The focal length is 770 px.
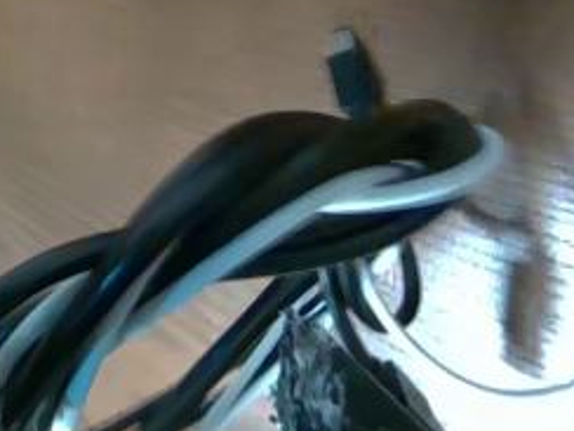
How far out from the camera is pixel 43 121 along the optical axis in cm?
35.0

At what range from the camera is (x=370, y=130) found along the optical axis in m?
0.15

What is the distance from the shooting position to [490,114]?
0.749ft

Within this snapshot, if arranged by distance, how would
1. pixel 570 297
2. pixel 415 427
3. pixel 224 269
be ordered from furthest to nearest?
pixel 570 297 → pixel 224 269 → pixel 415 427

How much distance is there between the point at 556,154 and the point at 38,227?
24.5 centimetres

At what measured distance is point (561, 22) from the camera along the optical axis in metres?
0.21

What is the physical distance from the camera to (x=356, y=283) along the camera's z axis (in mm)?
192

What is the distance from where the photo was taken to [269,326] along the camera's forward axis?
0.622ft

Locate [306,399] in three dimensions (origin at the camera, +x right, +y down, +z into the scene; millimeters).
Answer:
(2, 22, 100)

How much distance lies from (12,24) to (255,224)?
261mm

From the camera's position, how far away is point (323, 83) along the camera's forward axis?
0.842ft

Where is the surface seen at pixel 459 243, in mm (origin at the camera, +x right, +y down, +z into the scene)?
(49, 7, 243)

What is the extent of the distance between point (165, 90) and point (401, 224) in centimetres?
16.3

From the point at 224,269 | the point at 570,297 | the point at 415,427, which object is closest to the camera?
the point at 415,427

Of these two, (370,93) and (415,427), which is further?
(370,93)

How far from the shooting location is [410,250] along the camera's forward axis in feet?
0.83

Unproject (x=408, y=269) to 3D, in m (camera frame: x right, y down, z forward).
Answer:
(0.036, 0.016, 0.256)

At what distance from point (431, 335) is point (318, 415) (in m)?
0.17

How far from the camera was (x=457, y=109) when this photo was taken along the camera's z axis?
23.3 centimetres

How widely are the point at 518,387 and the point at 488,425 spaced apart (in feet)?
0.06

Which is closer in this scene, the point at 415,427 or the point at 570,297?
the point at 415,427
